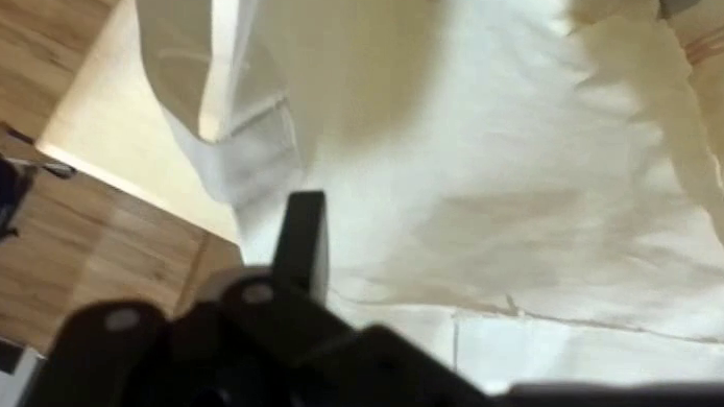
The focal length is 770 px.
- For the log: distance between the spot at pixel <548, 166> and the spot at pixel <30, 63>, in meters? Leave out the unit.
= 1.658
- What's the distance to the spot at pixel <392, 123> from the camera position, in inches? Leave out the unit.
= 16.3
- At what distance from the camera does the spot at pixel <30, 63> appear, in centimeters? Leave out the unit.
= 180.3
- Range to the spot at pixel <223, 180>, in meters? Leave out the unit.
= 0.253
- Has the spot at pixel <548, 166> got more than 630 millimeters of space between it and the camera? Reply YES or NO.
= NO
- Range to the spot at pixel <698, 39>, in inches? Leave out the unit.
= 19.1
